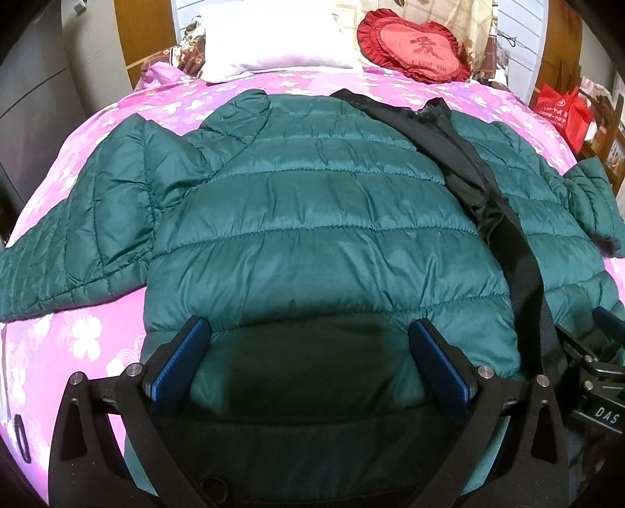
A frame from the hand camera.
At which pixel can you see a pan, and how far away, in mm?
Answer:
I can't find the pan in this picture.
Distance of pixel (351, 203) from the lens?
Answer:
Roughly 136 millimeters from the viewpoint.
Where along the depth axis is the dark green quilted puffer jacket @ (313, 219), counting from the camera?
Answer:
Around 128 millimeters.
